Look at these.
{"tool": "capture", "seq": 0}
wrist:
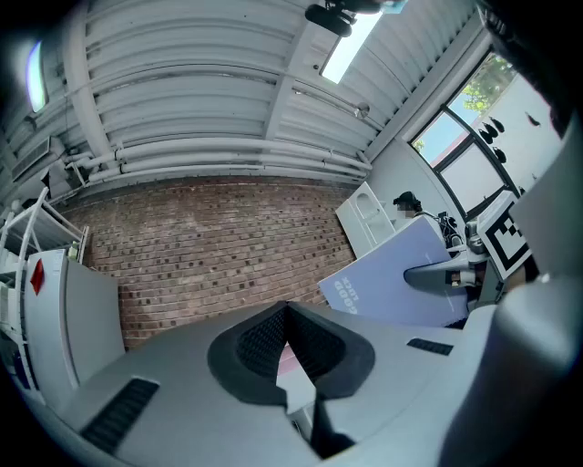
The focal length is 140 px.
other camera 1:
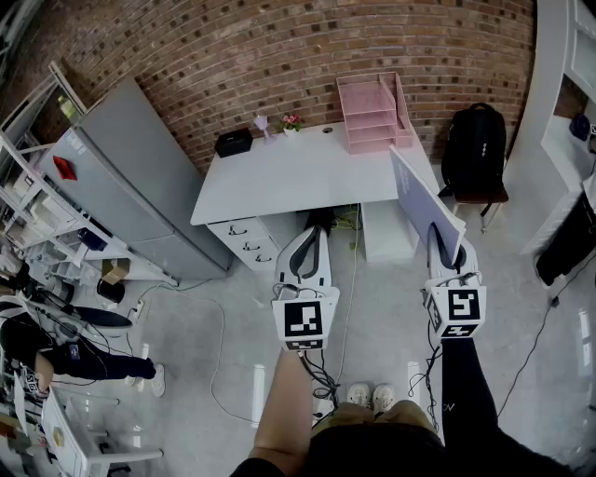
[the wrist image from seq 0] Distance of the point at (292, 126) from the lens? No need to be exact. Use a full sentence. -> The distance from the camera to the point at (292, 126) is 1.4m.
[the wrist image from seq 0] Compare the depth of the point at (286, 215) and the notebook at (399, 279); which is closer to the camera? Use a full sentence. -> Looking at the point at (286, 215) and the notebook at (399, 279), the camera sits closer to the notebook at (399, 279).
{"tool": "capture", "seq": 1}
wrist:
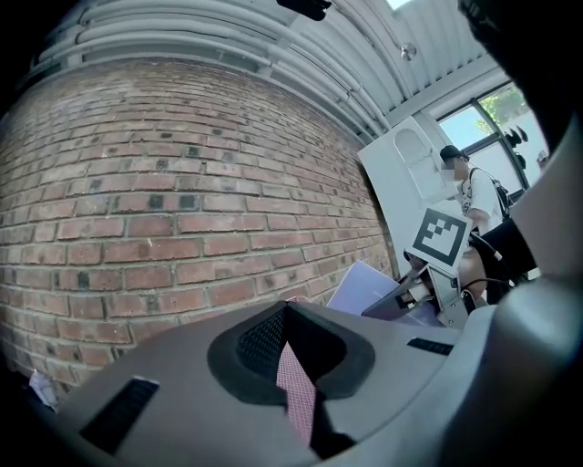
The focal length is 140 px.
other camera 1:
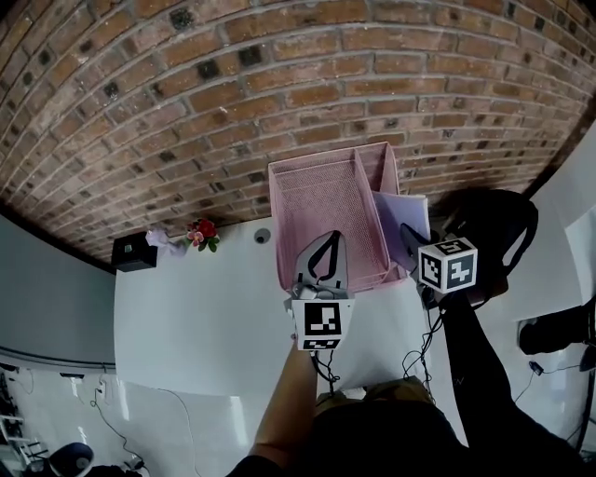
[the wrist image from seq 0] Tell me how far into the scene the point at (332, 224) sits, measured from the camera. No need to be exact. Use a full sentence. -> The depth of the point at (332, 224) is 1.7m.
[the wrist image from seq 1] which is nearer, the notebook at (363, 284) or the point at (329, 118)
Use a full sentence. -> In the depth comparison of the notebook at (363, 284) and the point at (329, 118), the closer one is the notebook at (363, 284).
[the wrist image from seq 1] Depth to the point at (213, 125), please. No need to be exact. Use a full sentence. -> In camera coordinates, the point at (213, 125) has a depth of 0.4m.
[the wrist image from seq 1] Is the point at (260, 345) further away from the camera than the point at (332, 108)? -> no
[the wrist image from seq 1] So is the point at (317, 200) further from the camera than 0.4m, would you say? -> yes
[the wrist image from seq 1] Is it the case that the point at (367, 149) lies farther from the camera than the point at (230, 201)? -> yes
